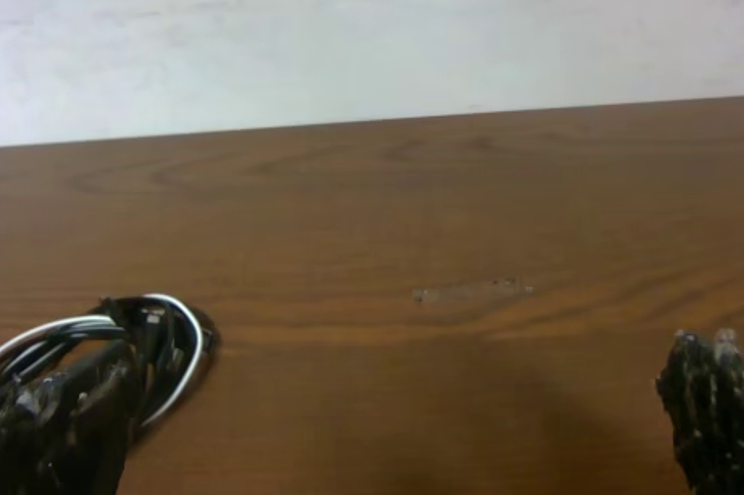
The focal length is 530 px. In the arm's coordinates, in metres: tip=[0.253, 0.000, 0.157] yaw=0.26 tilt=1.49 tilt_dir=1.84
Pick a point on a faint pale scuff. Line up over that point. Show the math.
Faint pale scuff: pixel (475, 291)
Where the gripper would land: below the image
Gap right in the image ≈ 0.042 m
Gap up in the image ≈ 0.217 m
Image right, in the arm's axes = (cos(yaw), sin(yaw)) = (cos(0.26), sin(0.26)) = (0.966, 0.257)
Image up, in the arm's axes = (-sin(yaw), cos(yaw)) = (-0.257, 0.966)
Move = gap right × image right + gap up × image up = 0.042 × (0.966, 0.257) + 0.217 × (-0.257, 0.966) = (-0.015, 0.220) m
Goal = tip + move = (0.253, 0.000) + (-0.015, 0.220) = (0.238, 0.220) m
Distance to move = √((-0.015)² + 0.220²) = 0.221 m
Lined up already (within 0.02 m)? 0.221 ≥ 0.02, so no
